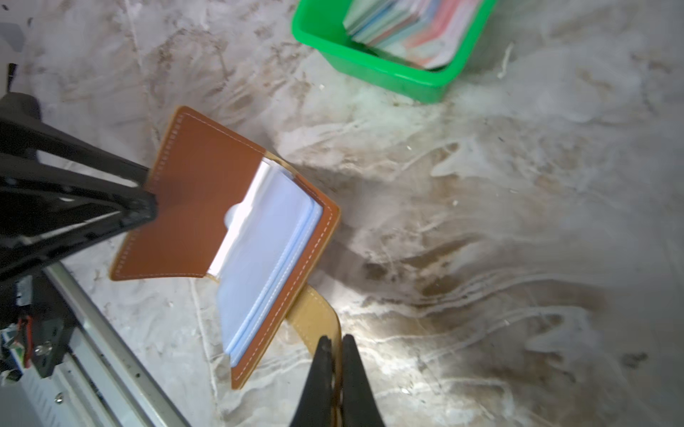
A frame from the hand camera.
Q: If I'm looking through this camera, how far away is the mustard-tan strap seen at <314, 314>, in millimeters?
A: Close to 109 mm.
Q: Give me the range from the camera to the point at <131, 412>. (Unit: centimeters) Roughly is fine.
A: 21 cm from the camera.
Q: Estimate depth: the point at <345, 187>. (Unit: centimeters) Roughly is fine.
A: Roughly 16 cm.
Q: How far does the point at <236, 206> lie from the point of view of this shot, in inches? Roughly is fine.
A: Approximately 6 in.
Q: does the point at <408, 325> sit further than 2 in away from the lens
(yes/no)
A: Yes.
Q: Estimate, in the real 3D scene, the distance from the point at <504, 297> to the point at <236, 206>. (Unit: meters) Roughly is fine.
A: approx 0.17 m
